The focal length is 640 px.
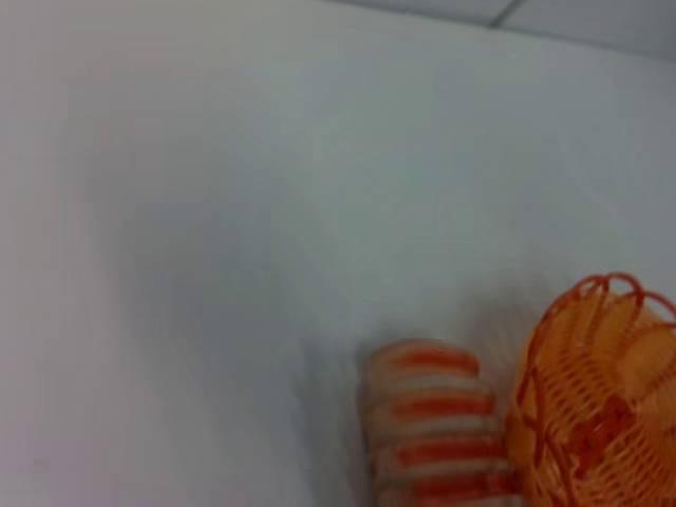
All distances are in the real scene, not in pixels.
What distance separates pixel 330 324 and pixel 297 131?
10.8 cm

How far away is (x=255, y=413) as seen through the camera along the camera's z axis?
24.4 cm

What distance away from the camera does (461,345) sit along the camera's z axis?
31.9cm

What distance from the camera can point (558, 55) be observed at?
21.55 inches

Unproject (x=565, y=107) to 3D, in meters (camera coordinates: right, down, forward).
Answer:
(0.184, -0.117, 0.508)

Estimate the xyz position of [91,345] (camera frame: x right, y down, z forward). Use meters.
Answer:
(-0.083, 0.031, 0.225)

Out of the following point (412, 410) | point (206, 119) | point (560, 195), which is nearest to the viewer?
point (412, 410)

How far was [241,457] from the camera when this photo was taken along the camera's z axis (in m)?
0.233

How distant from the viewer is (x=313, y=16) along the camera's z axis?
15.27 inches

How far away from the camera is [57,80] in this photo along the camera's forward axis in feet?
0.889

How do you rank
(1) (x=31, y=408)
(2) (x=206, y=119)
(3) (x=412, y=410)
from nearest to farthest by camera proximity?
(1) (x=31, y=408) → (3) (x=412, y=410) → (2) (x=206, y=119)

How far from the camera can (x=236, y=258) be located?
274mm

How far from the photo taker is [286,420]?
0.819 feet

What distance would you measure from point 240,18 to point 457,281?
0.605 ft

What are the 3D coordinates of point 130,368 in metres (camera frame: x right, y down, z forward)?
(-0.071, 0.039, 0.228)

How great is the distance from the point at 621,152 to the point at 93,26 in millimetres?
409

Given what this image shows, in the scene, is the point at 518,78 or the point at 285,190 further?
the point at 518,78

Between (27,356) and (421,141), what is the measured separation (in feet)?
0.827

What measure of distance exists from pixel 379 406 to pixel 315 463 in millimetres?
33

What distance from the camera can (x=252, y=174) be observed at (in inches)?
11.88

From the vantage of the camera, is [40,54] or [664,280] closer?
[40,54]

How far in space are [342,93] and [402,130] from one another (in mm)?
43

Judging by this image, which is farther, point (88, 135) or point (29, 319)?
point (88, 135)
